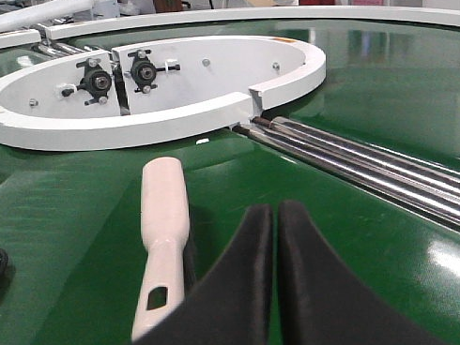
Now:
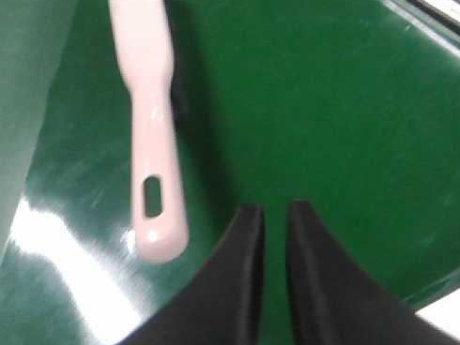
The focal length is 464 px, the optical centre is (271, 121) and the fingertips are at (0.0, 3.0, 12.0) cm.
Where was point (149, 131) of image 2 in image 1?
[161, 262]
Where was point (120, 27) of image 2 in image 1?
[147, 206]
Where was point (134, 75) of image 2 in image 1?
[154, 233]
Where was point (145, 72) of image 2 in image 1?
[164, 230]
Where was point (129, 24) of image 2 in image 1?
[155, 203]
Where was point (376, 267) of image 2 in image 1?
out of view
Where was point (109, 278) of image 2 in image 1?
out of view
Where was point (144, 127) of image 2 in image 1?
[156, 260]
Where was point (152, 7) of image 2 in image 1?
[177, 192]
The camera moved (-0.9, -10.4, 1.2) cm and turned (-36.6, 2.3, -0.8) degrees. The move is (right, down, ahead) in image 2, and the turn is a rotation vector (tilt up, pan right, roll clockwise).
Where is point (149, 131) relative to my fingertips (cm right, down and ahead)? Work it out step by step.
Same point in image 1: (161, 262)
Lens distortion: small
Corrected for the turn = (161, 262) rotated by (36.6, -2.3, 0.8) degrees = (139, -47)
Shift in y = -47 - 131 = -178 px
Pixels from centre = -47 - 121 = -168 px
Depth = (focal length * move down - pixels from centre * move ahead) / shift = (464 * (-10.4) - (-168) * 1.2) / (-178) = (-4825.6 - (-201.6)) / (-178) = -4624 / (-178) = 26.0 cm
Right of the camera = (x - centre x) * depth / focal length = (149 - 271) * 26.0 / 464 = -6.8 cm
Down from the camera = (y - centre y) * depth / focal length = (131 - 121) * 26.0 / 464 = 0.6 cm
From the fingertips = (right, down, depth) - fingertips = (-6.8, 0.6, 26.0) - (0.0, 3.0, 12.0) = (-6.8, -2.4, 14.0) cm
Would closing now pinch that exact spot? no
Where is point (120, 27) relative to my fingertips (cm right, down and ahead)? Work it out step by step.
Same point in image 1: (147, 206)
Lens distortion: small
Corrected for the turn = (147, 206) rotated by (36.6, -2.3, 0.8) degrees = (114, -111)
Shift in y = -111 - 27 = -138 px
Pixels from centre = -111 - 121 = -232 px
Depth = (focal length * move down - pixels from centre * move ahead) / shift = (464 * (-10.4) - (-232) * 1.2) / (-138) = (-4825.6 - (-278.4)) / (-138) = -4547.2 / (-138) = 33.0 cm
Right of the camera = (x - centre x) * depth / focal length = (120 - 271) * 33.0 / 464 = -10.7 cm
Down from the camera = (y - centre y) * depth / focal length = (27 - 121) * 33.0 / 464 = -6.7 cm
From the fingertips = (right, down, depth) - fingertips = (-10.7, -6.7, 33.0) - (0.0, 3.0, 12.0) = (-10.7, -9.7, 21.0) cm
Would closing now pinch that exact spot? no
